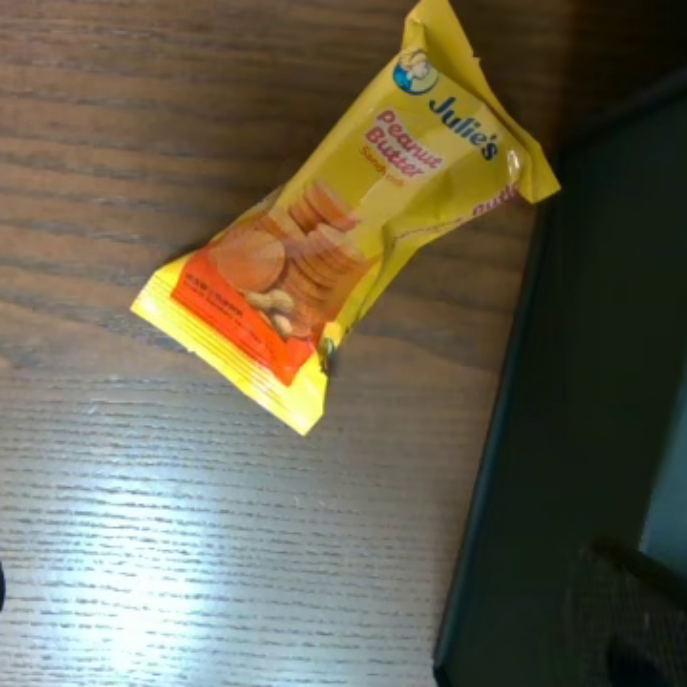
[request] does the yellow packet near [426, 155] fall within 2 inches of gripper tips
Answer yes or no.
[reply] No.
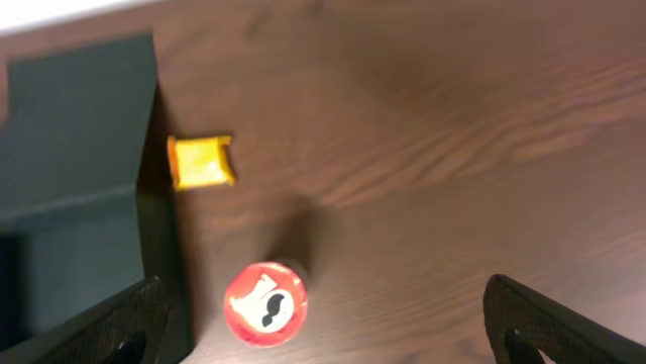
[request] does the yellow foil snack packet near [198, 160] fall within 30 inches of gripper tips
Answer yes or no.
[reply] Yes.
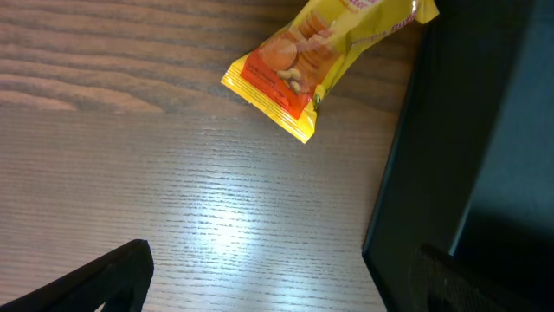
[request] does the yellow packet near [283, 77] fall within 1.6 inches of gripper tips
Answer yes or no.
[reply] No.
